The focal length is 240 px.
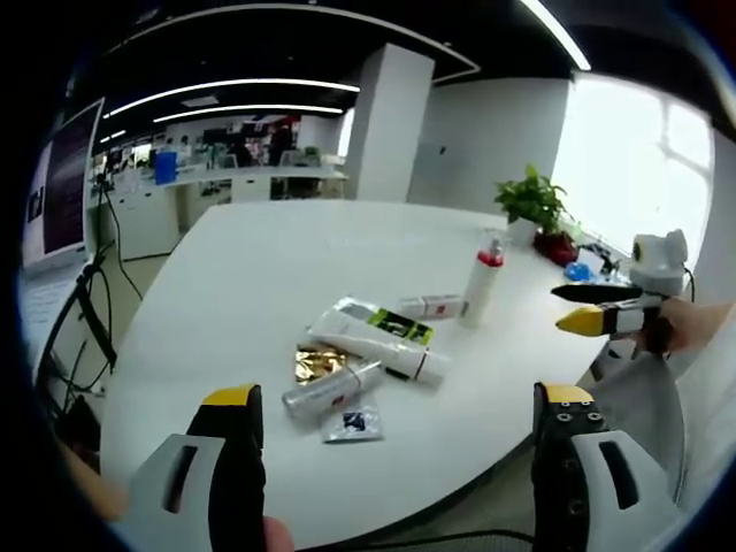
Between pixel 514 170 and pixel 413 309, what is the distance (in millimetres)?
2597

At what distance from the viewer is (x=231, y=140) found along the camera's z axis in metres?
3.483

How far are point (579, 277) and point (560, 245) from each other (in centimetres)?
24.9

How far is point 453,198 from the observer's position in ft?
9.997

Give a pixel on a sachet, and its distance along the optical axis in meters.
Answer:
(352, 424), 0.216 meters

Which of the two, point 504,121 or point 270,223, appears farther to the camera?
point 504,121

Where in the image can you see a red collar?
(491,260)

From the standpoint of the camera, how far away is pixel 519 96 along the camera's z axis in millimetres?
1899

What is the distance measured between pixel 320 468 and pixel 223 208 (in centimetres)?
103.7

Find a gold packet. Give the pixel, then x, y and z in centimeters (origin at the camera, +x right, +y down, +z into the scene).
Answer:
[316,365], at (-9.1, 9.9, 27.6)

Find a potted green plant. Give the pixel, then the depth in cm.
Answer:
(535, 207), 85.8 cm

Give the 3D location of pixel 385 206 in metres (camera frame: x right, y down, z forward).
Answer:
(-0.028, -0.383, 1.171)

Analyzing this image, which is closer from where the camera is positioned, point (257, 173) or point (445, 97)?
point (257, 173)

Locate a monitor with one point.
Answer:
(52, 184)

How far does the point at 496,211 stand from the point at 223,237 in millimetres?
2693

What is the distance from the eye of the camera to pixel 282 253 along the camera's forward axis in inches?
20.99

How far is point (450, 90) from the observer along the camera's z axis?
2680 mm

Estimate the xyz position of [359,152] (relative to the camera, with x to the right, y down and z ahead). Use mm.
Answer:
(-378, -1540, 2555)

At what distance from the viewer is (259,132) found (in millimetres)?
3505

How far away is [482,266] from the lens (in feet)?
1.167

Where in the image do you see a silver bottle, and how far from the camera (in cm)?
(331, 389), 22.3 cm

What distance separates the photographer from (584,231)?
5.637 ft
